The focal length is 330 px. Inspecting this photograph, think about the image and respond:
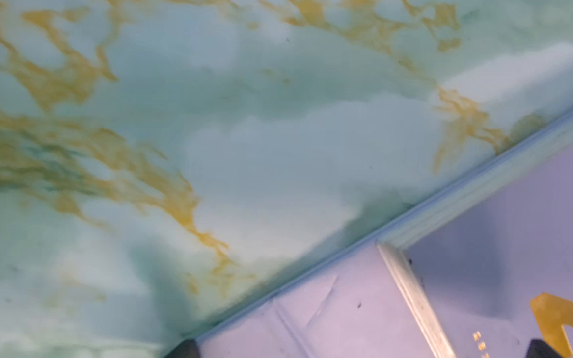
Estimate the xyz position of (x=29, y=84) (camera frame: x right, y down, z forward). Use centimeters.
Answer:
(-6.2, -2.2, 9.7)

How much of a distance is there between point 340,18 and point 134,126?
0.062m

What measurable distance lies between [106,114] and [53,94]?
12mm

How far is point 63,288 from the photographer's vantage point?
110mm

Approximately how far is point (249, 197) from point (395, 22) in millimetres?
64

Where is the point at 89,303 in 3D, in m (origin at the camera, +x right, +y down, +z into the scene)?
(-0.055, 0.034, 0.111)

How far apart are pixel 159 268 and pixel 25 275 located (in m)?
0.034

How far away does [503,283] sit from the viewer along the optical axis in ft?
0.333

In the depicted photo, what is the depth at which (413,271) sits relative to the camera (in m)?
0.101

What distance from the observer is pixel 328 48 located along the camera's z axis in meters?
0.092

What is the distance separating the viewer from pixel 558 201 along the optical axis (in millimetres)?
96

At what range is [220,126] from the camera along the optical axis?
9.8 cm

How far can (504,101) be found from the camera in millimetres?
93

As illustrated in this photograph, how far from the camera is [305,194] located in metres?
0.102

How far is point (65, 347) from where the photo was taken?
11.4cm

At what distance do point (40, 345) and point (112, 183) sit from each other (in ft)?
0.168

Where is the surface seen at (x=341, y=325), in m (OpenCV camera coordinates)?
(0.019, 0.045, 0.108)

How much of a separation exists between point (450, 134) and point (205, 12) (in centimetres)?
7.7
